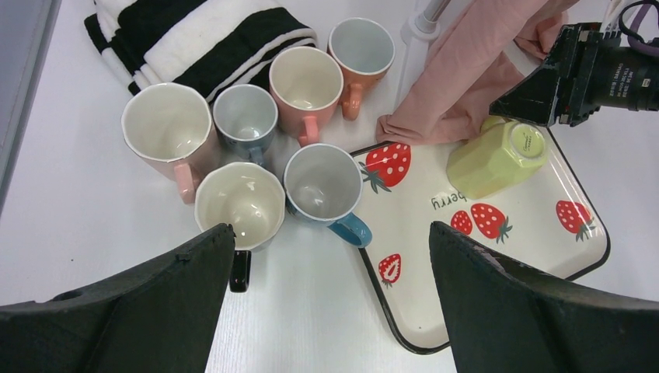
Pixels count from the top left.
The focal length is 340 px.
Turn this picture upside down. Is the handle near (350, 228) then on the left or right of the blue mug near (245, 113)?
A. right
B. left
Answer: B
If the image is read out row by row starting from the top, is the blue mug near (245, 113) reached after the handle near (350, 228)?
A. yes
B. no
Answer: B
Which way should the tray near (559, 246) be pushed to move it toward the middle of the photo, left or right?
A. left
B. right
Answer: A
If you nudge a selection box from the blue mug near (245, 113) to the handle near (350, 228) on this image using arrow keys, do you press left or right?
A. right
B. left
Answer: A
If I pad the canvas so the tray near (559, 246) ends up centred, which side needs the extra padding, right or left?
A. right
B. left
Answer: A
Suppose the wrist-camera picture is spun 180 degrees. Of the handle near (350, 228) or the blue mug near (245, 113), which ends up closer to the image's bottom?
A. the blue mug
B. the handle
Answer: A
